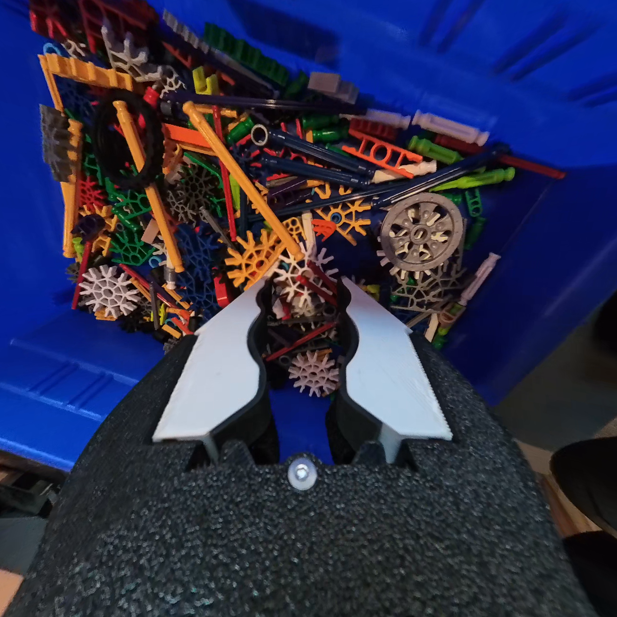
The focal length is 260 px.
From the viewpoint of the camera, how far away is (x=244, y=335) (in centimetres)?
9.3

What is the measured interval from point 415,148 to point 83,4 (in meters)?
0.149

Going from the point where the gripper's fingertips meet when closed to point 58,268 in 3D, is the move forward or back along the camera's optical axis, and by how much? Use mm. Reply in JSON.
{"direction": "forward", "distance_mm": 27}

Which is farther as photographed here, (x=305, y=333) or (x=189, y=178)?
(x=305, y=333)

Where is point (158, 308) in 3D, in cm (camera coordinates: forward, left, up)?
(19.2, 11.1, 0.0)

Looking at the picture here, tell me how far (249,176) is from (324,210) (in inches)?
1.73

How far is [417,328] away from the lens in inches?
6.69

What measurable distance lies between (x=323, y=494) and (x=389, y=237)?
4.72 inches

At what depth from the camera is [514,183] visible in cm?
12.9

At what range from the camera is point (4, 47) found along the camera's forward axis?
4.69 inches

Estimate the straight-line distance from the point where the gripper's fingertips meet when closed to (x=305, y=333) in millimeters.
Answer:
43

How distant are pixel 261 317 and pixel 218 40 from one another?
0.116m

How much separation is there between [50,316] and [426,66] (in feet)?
0.846

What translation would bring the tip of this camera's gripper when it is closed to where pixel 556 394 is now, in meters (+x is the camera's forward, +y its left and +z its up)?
(0.033, -0.176, -0.077)

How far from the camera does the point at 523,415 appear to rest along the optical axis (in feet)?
0.647

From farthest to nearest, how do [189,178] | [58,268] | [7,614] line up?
1. [58,268]
2. [189,178]
3. [7,614]

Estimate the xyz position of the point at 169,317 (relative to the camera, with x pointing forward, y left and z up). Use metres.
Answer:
(0.201, 0.108, -0.007)

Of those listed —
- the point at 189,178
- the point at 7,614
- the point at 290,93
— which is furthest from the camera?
the point at 189,178

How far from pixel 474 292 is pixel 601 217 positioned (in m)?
0.059

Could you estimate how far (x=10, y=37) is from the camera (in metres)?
0.120

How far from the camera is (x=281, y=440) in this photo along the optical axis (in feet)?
0.543

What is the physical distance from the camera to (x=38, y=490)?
2.009 m

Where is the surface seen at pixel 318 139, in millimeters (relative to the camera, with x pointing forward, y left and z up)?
(129, -5, 85)

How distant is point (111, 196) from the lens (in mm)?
158

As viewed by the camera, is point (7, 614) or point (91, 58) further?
point (91, 58)

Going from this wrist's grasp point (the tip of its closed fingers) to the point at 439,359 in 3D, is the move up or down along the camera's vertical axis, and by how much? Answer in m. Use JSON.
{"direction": "down", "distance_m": 0.032}

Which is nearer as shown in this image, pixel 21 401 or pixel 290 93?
pixel 290 93
